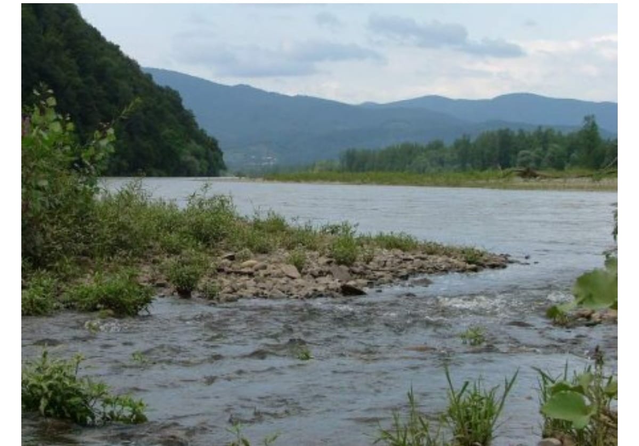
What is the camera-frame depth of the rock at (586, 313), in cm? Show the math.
Edges: (576, 312), (592, 314)
Actual size parallel to the image plane ≈ 27.5 cm
Size in the image = sqrt((592 - 576)^2 + (314 - 312)^2) = 16 px
Focal length ≈ 830 px
Distance = focal length * actual size / size in the image = 830 * 27.5 / 16 = 1426.6 cm
